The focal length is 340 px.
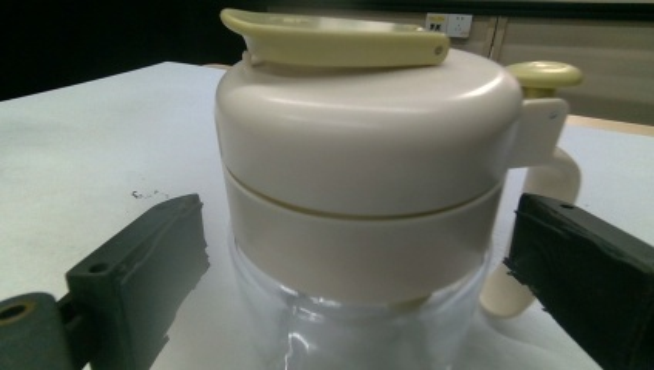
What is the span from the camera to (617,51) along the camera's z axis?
3.675 ft

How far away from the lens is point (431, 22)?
1.320 metres

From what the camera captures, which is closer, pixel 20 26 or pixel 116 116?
pixel 116 116

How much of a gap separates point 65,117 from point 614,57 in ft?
5.011

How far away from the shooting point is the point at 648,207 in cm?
22.0

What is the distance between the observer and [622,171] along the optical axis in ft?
0.851

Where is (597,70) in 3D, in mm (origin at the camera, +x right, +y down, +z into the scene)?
(957, -407, 1168)

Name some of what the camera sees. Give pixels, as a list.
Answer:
- jar (363, 232)

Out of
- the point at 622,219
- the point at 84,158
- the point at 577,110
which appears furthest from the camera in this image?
the point at 577,110

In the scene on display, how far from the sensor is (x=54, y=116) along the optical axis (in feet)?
1.263

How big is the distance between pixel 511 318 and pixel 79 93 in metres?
0.563

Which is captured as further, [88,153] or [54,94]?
[54,94]

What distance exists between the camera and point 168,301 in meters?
0.067

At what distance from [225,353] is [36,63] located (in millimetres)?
977

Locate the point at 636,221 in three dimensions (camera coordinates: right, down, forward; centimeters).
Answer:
(19.4, 2.2, 20.8)

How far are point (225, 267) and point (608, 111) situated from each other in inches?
60.42

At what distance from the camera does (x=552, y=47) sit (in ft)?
3.926

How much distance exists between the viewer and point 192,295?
0.165 m
